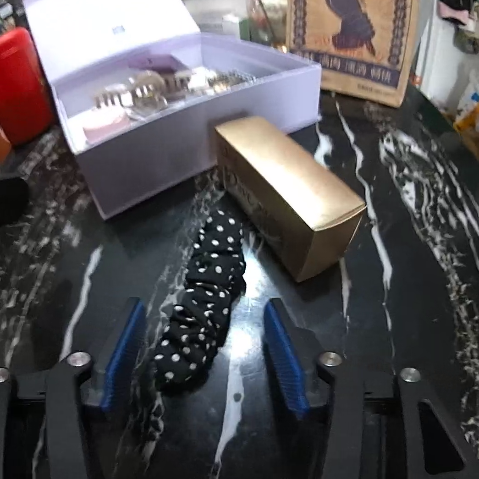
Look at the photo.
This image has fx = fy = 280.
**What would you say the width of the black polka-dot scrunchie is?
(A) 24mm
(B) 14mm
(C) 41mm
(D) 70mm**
A

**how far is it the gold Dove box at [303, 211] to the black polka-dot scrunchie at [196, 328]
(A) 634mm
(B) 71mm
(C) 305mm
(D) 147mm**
B

